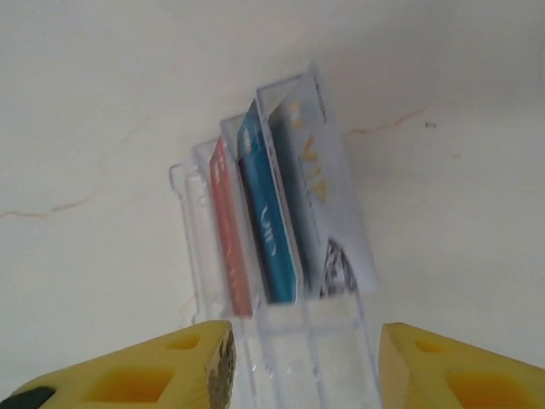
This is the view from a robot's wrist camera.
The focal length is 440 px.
TCP advance needed to reach the blue card at x=269, y=229:
3.6 inches
required lateral move for the blue card at x=269, y=229:
Left
fingertip distance (the grey card at x=320, y=196):
3.2 inches
the red card at x=229, y=252 L/R of the jaws:
Left
the red card at x=229, y=252 forward distance from tips along the tool axis:
4.6 inches
